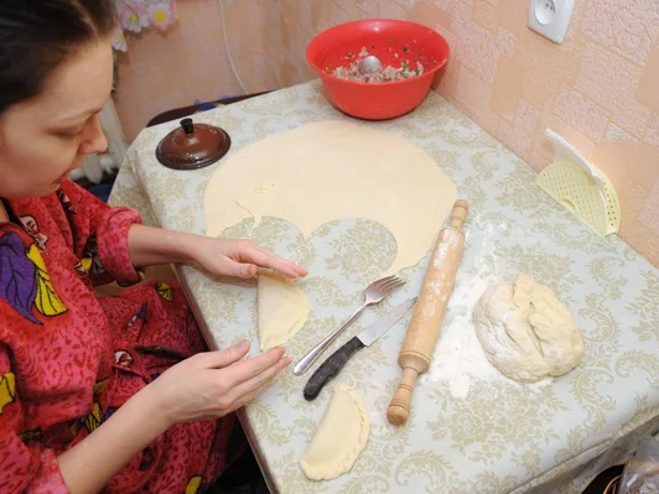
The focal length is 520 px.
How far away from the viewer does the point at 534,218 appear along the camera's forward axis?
0.88 meters

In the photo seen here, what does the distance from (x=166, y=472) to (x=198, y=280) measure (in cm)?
30

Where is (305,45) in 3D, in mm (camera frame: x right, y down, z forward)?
(-83, -695, 1794)

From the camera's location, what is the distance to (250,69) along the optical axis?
7.42 feet

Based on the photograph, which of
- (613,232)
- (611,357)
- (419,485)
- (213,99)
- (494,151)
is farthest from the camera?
(213,99)

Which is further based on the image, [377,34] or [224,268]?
[377,34]

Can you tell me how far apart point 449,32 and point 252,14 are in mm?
1257

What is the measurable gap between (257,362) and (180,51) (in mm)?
1757

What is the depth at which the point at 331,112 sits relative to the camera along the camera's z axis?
115 centimetres

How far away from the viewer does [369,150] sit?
3.42ft

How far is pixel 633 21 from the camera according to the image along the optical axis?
2.36 feet

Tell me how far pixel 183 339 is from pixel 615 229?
0.79 metres

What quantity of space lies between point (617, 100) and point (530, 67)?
181 mm

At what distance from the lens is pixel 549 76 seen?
34.8 inches

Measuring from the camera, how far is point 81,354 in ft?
2.29

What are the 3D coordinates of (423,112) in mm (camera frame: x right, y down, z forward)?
(202, -292, 1133)

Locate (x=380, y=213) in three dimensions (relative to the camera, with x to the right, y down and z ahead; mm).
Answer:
(89, -58, 910)

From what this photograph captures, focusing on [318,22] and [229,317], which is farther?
[318,22]

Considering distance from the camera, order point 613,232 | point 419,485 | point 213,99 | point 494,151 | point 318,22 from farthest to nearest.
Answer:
point 213,99 → point 318,22 → point 494,151 → point 613,232 → point 419,485

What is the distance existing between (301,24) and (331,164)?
0.97m

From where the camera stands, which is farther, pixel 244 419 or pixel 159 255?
pixel 159 255

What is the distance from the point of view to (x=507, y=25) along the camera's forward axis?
932mm

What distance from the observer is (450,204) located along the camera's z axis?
915 mm
